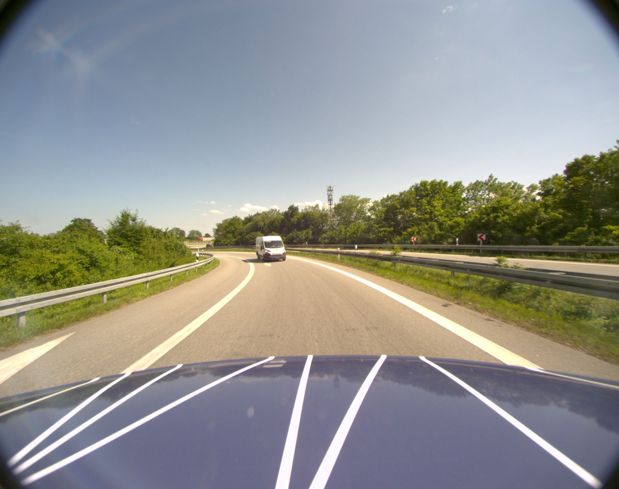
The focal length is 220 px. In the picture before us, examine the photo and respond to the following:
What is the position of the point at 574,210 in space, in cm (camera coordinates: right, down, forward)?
(1930, -266, 1588)

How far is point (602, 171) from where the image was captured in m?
14.4

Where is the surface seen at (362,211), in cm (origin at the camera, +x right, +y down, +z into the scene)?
(1239, -842, 5236)

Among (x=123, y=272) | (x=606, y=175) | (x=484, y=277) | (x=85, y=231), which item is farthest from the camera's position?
(x=85, y=231)

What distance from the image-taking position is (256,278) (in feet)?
37.4

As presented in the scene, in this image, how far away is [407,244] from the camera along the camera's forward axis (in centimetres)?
2728

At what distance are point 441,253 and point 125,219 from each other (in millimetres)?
24963

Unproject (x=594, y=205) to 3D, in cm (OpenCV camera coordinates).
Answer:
(1823, -265, 1394)

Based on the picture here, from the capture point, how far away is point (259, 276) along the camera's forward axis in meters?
12.0

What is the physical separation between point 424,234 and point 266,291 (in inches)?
939

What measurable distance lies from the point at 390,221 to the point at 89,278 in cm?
3386

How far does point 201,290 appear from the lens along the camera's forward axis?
28.9ft

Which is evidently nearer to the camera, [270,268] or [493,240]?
[270,268]

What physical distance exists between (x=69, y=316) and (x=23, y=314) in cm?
141

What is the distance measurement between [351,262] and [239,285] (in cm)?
805

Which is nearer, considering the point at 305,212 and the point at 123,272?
the point at 123,272

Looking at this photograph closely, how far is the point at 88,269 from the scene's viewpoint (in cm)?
1085

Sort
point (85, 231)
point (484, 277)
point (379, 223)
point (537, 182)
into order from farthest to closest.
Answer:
1. point (85, 231)
2. point (379, 223)
3. point (537, 182)
4. point (484, 277)

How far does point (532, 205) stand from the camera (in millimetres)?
15785

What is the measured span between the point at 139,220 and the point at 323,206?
1872 inches

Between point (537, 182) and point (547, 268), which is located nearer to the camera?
point (547, 268)

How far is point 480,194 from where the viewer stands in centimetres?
2977

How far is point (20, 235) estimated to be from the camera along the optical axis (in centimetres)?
860
